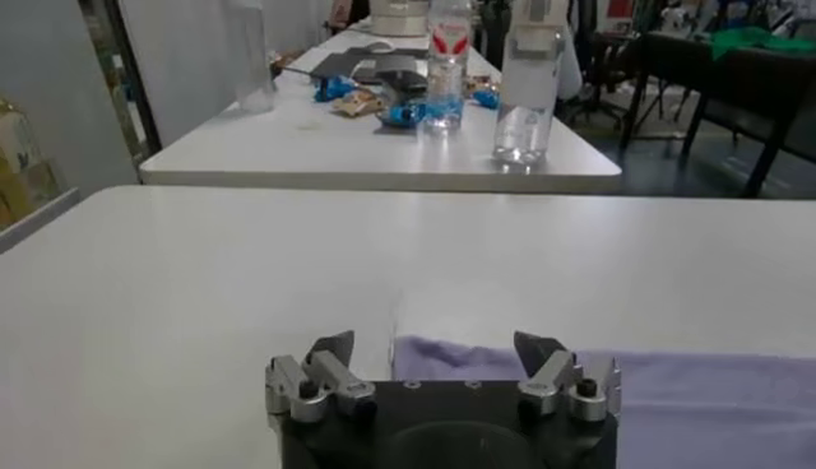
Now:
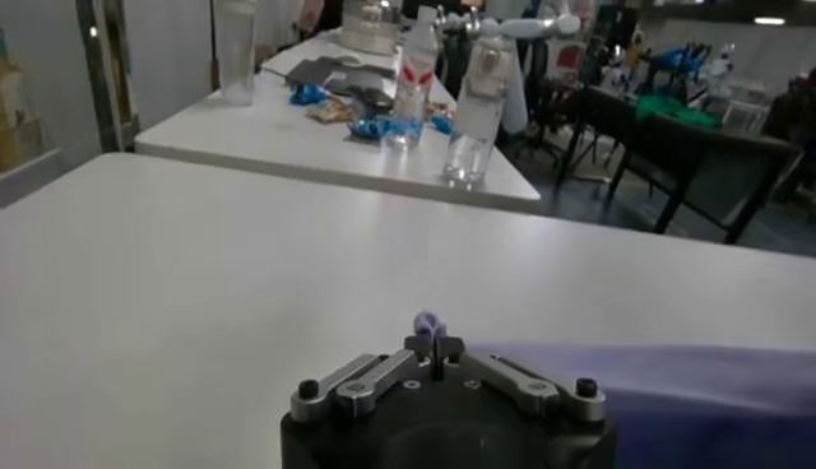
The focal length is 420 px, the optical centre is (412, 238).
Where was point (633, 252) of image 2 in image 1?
[766, 231]
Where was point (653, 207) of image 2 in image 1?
[741, 158]
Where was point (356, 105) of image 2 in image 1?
[387, 92]
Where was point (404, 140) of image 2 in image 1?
[444, 124]
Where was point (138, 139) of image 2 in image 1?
[143, 168]
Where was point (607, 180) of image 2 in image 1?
[680, 135]
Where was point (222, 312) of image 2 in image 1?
[211, 394]
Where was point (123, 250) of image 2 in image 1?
[100, 313]
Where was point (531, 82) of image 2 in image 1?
[580, 40]
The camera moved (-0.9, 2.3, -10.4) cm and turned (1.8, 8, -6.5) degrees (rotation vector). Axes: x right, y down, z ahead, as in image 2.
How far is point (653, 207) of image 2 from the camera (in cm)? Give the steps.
Match in image 1: (741, 158)
Lens distortion: small
Corrected for the turn = (741, 158) rotated by (-1.8, -8, 6.5) degrees = (660, 209)
Parallax in x = 660 - 653 = 7 px, too small to triangulate
Depth by eye ≈ 309.4 cm
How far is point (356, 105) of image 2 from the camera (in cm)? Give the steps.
Match in image 1: (387, 92)
Lens distortion: small
Corrected for the turn = (387, 92) rotated by (-1.8, -8, 6.5) degrees = (344, 99)
Parallax in x = 344 - 356 = -12 px
Pixels from centre = 344 - 412 = -68 px
Depth = (focal length × move right - pixels from centre × move ahead) / parallax = (420 × (-0.9) - (-68) × (-10.4)) / (-12) = (-378 - 707.2) / (-12) = -1085.2 / (-12) = 90.4 cm
